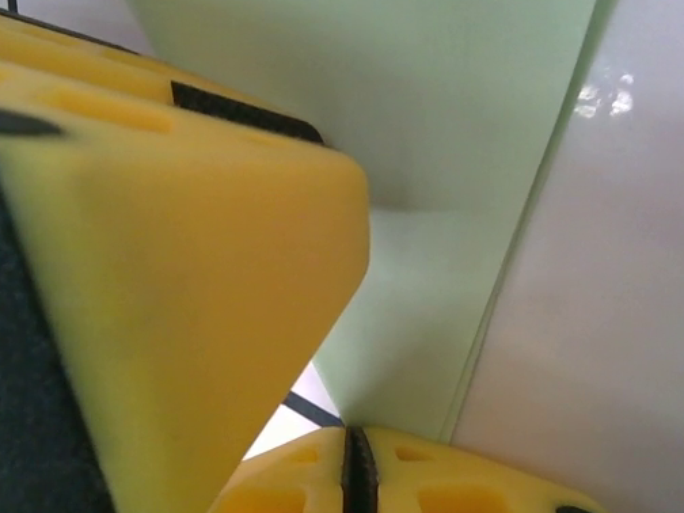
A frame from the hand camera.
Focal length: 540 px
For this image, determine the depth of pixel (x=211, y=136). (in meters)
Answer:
I'd say 0.045 meters.
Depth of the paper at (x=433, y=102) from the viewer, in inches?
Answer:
I'd estimate 2.7 inches.
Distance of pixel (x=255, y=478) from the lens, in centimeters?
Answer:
Roughly 7.2 centimeters from the viewpoint.
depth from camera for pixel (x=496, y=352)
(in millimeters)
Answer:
I'd say 74 millimeters.
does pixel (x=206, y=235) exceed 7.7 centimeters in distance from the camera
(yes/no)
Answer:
No
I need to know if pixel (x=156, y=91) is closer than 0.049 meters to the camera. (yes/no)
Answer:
No
